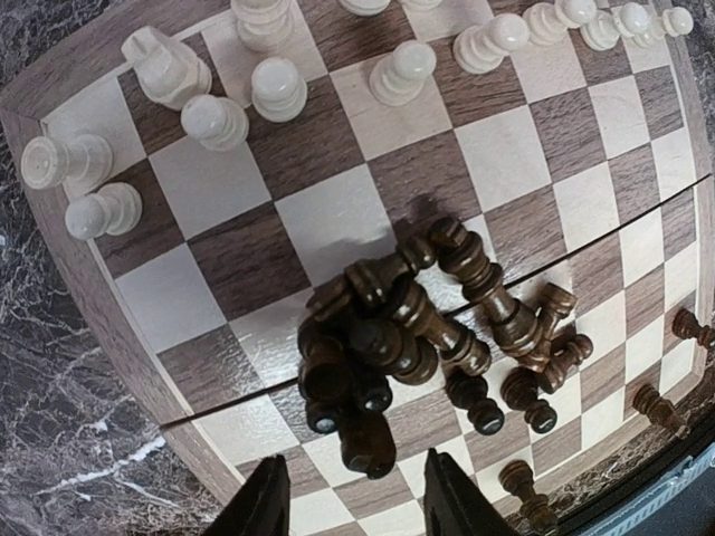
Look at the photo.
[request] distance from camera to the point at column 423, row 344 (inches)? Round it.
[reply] About 5 inches
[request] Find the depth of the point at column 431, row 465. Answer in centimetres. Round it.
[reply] About 8 centimetres
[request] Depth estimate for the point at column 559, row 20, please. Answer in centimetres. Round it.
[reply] About 9 centimetres
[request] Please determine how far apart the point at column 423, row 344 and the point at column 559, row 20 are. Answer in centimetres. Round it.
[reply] About 11 centimetres
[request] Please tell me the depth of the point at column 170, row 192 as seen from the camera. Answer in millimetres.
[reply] About 108 millimetres
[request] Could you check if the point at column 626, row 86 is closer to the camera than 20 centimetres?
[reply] Yep
